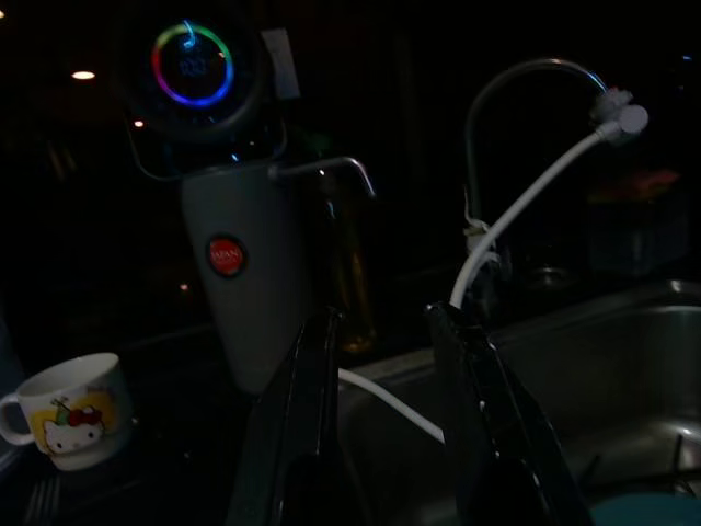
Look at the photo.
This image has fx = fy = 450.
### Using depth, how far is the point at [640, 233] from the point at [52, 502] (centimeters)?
It's about 73.0 cm.

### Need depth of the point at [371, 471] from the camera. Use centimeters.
Maybe 47.7 cm.

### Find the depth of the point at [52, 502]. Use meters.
Around 0.366 m.

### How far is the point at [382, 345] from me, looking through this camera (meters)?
Roughly 0.565 m from the viewpoint.

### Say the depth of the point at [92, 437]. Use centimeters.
I'd say 39.8 cm.

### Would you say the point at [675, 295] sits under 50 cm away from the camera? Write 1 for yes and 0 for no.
0

